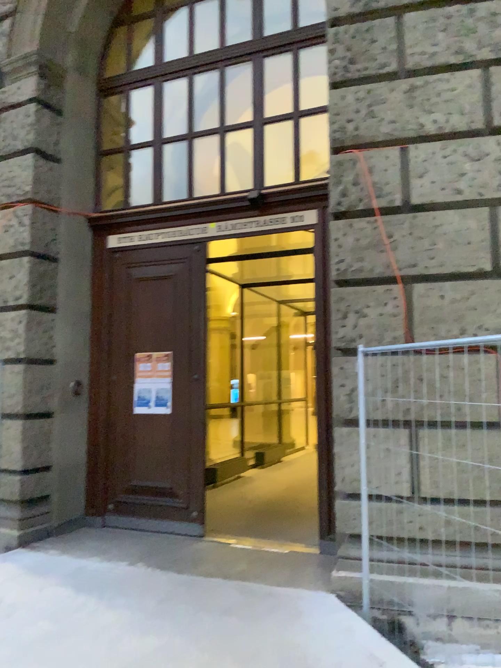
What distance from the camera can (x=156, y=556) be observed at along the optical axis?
15.0 ft

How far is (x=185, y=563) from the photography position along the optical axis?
438 cm

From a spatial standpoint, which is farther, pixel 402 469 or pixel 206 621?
pixel 402 469

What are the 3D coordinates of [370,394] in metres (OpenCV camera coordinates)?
(0.82, 0.45, 3.75)

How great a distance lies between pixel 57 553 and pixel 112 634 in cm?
164

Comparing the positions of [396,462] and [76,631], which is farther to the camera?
[396,462]

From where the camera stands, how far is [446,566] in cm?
357

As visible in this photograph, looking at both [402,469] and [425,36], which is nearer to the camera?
[402,469]

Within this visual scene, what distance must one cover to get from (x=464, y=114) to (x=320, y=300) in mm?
1661

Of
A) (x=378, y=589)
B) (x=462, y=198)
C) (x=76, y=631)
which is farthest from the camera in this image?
(x=462, y=198)

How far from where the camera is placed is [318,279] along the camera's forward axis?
407 cm

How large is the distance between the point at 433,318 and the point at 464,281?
1.08 feet

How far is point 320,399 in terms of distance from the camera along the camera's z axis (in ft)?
13.1

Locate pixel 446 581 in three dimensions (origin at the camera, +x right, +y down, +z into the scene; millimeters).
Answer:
(1166, 1512, 3289)

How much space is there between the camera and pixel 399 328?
391 centimetres

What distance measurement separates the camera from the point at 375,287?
13.1 feet

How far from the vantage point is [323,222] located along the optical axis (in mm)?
4090

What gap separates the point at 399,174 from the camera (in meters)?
4.01

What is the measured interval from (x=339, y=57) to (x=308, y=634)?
397 centimetres

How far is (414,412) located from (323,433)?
2.37ft

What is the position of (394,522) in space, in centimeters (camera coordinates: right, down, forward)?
(96, 130, 370)

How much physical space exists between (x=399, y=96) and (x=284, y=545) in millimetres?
3704

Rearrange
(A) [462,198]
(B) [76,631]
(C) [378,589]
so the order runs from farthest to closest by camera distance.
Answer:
(A) [462,198], (C) [378,589], (B) [76,631]
